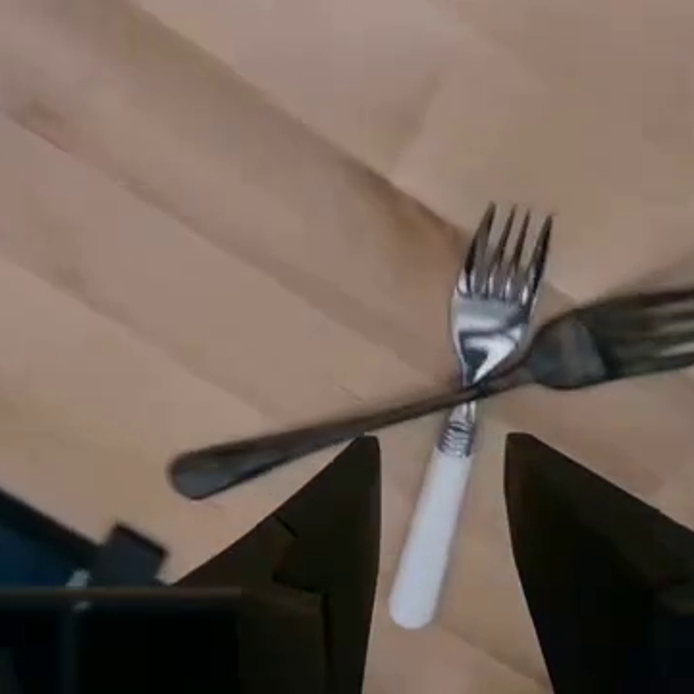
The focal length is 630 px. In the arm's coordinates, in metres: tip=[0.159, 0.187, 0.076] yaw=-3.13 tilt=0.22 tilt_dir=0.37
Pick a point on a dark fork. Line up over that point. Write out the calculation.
Dark fork: pixel (619, 338)
Going straight down, the gripper lands at: (485, 292)
Gap right in the picture ≈ 0.039 m
Gap up in the picture ≈ -0.010 m
Picture right, in the arm's axes = (cos(yaw), sin(yaw)) = (cos(-3.13), sin(-3.13)) = (-1.000, -0.012)
Picture up, in the arm's axes = (-sin(yaw), cos(yaw)) = (0.012, -1.000)
Move = gap right × picture right + gap up × picture up = 0.039 × (-1.000, -0.012) + (-0.010) × (0.012, -1.000) = (-0.039, 0.010) m
New position = tip + move = (0.159, 0.187) + (-0.039, 0.010) = (0.120, 0.197) m
Length of the move = √((-0.039)² + 0.010²) = 0.040 m
Lined up before moving (within 0.02 m)? 0.040 ≥ 0.02, so no
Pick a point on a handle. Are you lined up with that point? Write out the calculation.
Handle: pixel (436, 517)
Going straight down, the gripper lands at: (485, 292)
Gap right in the picture ≈ -0.012 m
Gap up in the picture ≈ -0.083 m
Picture right, in the arm's axes = (cos(yaw), sin(yaw)) = (cos(-3.13), sin(-3.13)) = (-1.000, -0.012)
Picture up, in the arm's axes = (-sin(yaw), cos(yaw)) = (0.012, -1.000)
Move = gap right × picture right + gap up × picture up = -0.012 × (-1.000, -0.012) + (-0.083) × (0.012, -1.000) = (0.011, 0.083) m
New position = tip + move = (0.159, 0.187) + (0.011, 0.083) = (0.170, 0.270) m
Length of the move = √(0.011² + 0.083²) = 0.084 m
Lined up (within 0.02 m)? 0.084 ≥ 0.02, so no
